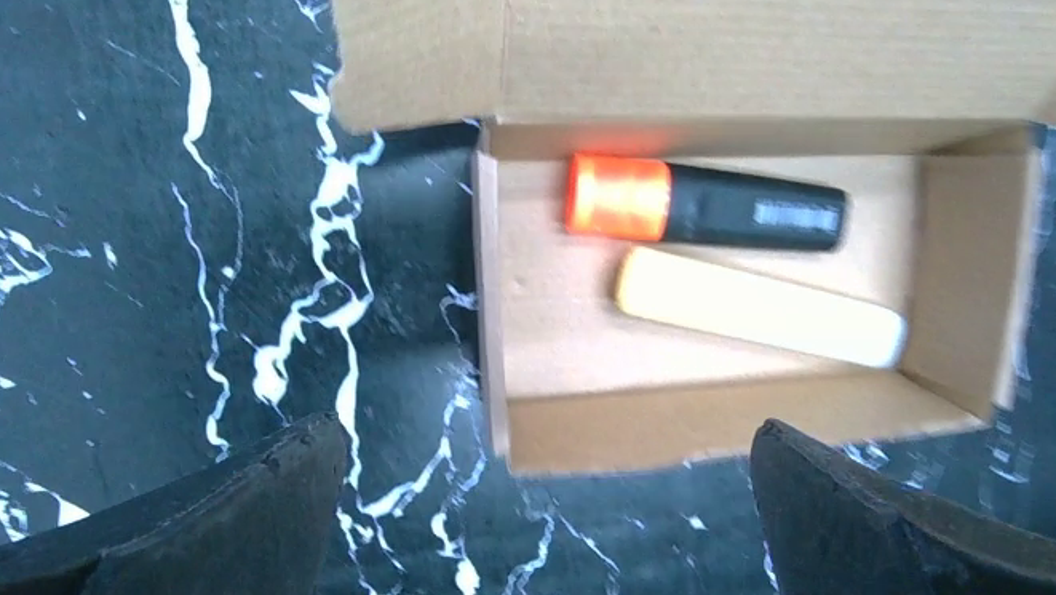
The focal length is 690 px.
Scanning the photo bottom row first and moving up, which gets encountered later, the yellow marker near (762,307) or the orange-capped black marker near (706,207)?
the orange-capped black marker
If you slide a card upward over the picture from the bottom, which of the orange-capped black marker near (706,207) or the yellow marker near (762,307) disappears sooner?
the yellow marker
